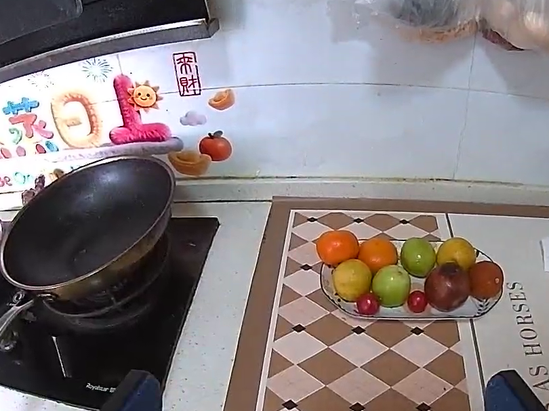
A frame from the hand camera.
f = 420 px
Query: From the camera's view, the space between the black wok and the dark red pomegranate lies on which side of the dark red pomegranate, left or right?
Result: left
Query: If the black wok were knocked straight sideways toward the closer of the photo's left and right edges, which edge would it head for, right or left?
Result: left
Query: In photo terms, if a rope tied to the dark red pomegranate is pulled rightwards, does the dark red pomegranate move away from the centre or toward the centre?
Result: away from the centre
